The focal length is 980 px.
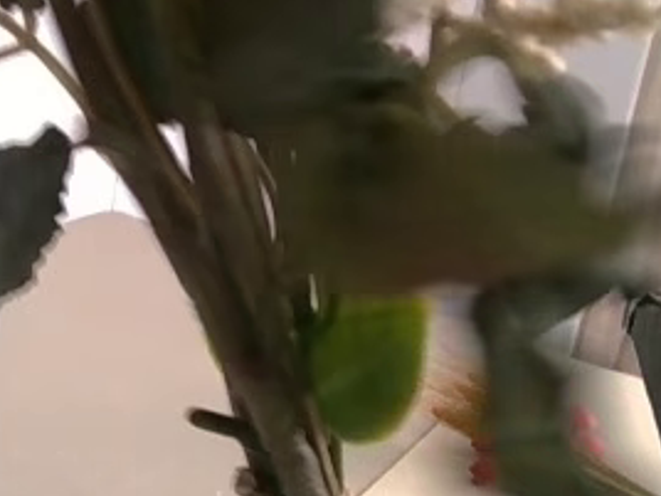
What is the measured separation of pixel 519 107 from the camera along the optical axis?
10.2cm

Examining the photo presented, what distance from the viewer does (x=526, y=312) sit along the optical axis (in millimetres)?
96

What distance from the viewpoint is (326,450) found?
0.125 meters

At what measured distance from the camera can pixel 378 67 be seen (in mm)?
95

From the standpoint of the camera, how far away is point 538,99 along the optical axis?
99mm
